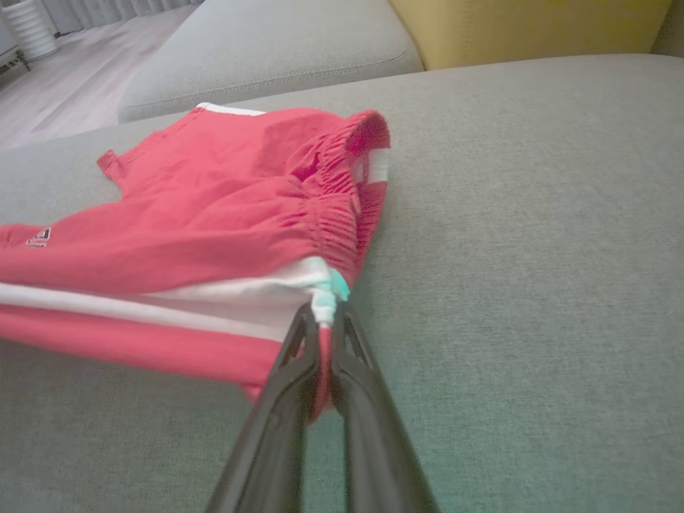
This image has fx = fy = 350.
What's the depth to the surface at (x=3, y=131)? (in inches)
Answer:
Roughly 63.9 inches.
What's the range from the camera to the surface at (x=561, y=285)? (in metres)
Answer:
Close to 0.197 metres.
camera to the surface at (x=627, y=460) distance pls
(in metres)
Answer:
Approximately 0.143 metres.
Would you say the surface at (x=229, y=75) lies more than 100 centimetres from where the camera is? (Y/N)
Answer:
N.
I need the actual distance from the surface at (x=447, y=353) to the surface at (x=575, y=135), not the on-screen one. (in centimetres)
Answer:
The distance is about 22.1 centimetres.
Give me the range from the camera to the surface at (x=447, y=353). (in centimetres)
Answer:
17.9 centimetres.
